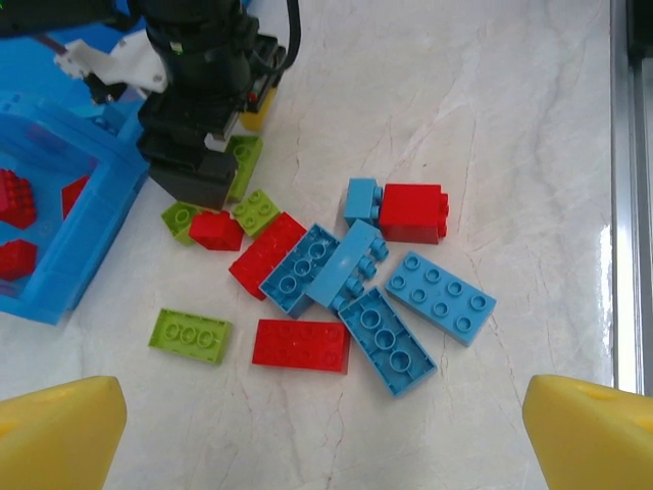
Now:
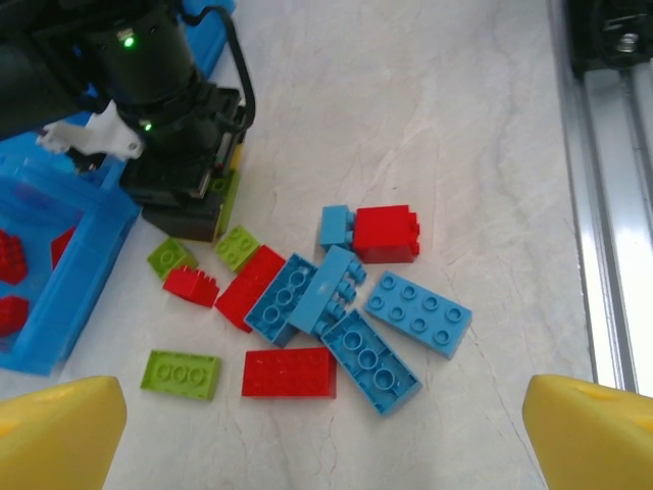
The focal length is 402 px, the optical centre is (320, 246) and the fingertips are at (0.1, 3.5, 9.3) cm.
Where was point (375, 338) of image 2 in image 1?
[394, 318]
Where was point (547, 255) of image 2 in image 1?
[579, 250]
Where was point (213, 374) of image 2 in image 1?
[223, 338]
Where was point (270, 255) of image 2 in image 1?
[291, 224]
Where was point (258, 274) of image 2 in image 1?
[276, 241]
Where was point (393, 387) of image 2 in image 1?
[408, 370]
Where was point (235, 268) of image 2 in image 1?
[252, 234]
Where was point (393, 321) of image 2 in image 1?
[414, 303]
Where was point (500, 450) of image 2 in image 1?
[510, 441]
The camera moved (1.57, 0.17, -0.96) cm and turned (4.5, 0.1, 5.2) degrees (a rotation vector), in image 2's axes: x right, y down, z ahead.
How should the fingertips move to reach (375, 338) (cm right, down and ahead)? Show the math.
In image 1: (394, 318)
Lens distortion: small
Corrected for the turn = (394, 318) rotated by (-4.5, -0.1, -5.2) degrees = (402, 344)
Disparity in x = 402 − 375 = 27 px
Pixels from centre = 402 − 320 = 82 px
Depth = (focal length × move right − pixels from centre × move ahead) / disparity = (402 × 1.57 − 82 × (-0.96)) / 27 = (631.14 − (-78.72)) / 27 = 709.86 / 27 = 26.3 cm
Right of the camera = (x − centre x) × depth / focal length = (375 − 320) × 26.3 / 402 = 3.6 cm
Down from the camera = (y − centre y) × depth / focal length = (338 − 246) × 26.3 / 402 = 6.0 cm
From the fingertips = (right, down, depth) − fingertips = (3.6, 6.0, 26.3) − (0.1, 3.5, 9.3) = (3.5, 2.5, 17.0) cm
Is that point where the fingertips would close? no
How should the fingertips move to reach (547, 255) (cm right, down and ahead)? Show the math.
In image 1: (579, 250)
Lens distortion: small
Corrected for the turn = (579, 250) rotated by (-4.5, -0.1, -5.2) degrees = (579, 258)
Disparity in x = 579 − 547 = 32 px
Pixels from centre = 579 − 320 = 259 px
Depth = (focal length × move right − pixels from centre × move ahead) / disparity = (402 × 1.57 − 259 × (-0.96)) / 32 = (631.14 − (-248.64)) / 32 = 879.78 / 32 = 27.5 cm
Right of the camera ≈ 15.7 cm
Down from the camera ≈ 0.6 cm
From the fingertips = (right, down, depth) − fingertips = (15.7, 0.6, 27.5) − (0.1, 3.5, 9.3) = (15.6, -2.9, 18.2) cm
Is that point where the fingertips would close? no
